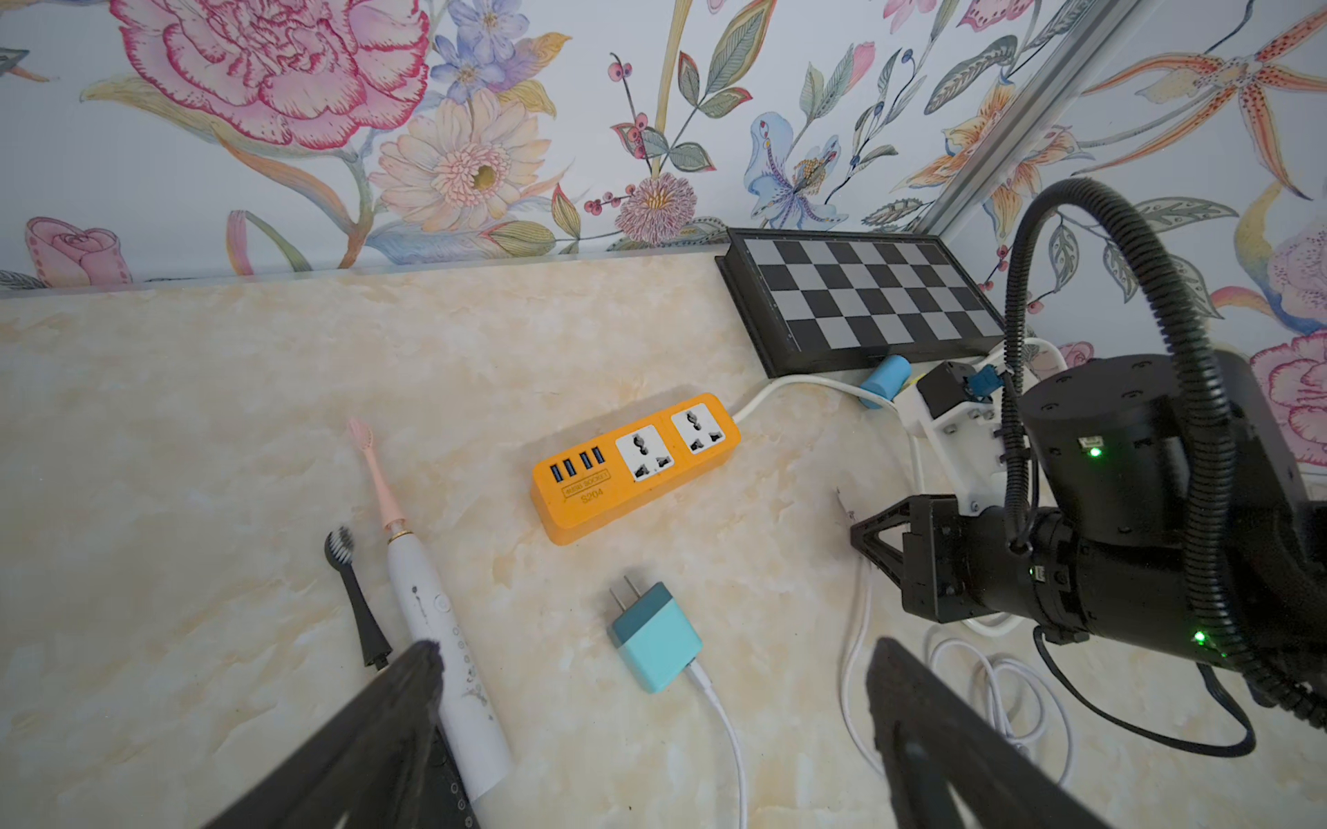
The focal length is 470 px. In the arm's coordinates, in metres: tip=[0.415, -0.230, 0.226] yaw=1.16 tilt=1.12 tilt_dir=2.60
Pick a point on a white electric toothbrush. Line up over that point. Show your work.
White electric toothbrush: at (430, 617)
Where the gripper would land: (557, 730)
Offset right in the image ~ -0.077 m
Offset up in the image ~ 0.046 m
Image right, in the arm's axes = (cos(yaw), sin(yaw)) = (cos(1.16), sin(1.16)) = (0.399, 0.917)
Image up, in the arm's axes = (-sin(yaw), cos(yaw)) = (-0.917, 0.399)
Move = offset right * image right + offset up * image up = -0.077 * (0.399, 0.917) + 0.046 * (-0.917, 0.399) = (-0.073, -0.052) m
New position = tip + move = (0.415, -0.230) + (-0.073, -0.052) = (0.342, -0.282) m
Length of the move = sqrt((-0.073)**2 + (-0.052)**2) = 0.090 m
Lined up before the move (within 0.02 m)? 0.090 >= 0.02, so no
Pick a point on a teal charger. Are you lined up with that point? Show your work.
Teal charger: at (655, 636)
Where the gripper would land: (557, 730)
Offset right in the image ~ 0.048 m
Offset up in the image ~ 0.043 m
Image right, in the arm's axes = (cos(yaw), sin(yaw)) = (cos(1.16), sin(1.16)) = (0.399, 0.917)
Image up, in the arm's axes = (-sin(yaw), cos(yaw)) = (-0.917, 0.399)
Move = offset right * image right + offset up * image up = 0.048 * (0.399, 0.917) + 0.043 * (-0.917, 0.399) = (-0.020, 0.061) m
New position = tip + move = (0.415, -0.230) + (-0.020, 0.061) = (0.395, -0.169) m
Length of the move = sqrt((-0.020)**2 + 0.061**2) = 0.064 m
Lined up (within 0.02 m)? 0.064 >= 0.02, so no
